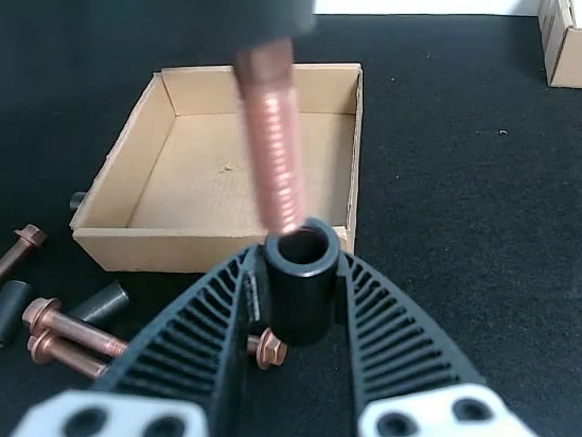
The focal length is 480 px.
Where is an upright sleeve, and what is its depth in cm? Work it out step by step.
Pixel: (300, 304)
Edge pixels: (268, 288), (337, 278)
Size in the image = √((337 - 268)² + (288 - 278)²) = 70 px
Actual size ≈ 1.8 cm
Distance from the camera = focal length · actual size / size in the image = 480 · 1.8 / 70 = 12.3 cm
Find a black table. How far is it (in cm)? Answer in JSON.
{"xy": [486, 199], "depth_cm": 30.2}
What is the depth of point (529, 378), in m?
0.225
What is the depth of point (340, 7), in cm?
48.4
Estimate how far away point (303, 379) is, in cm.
23.6
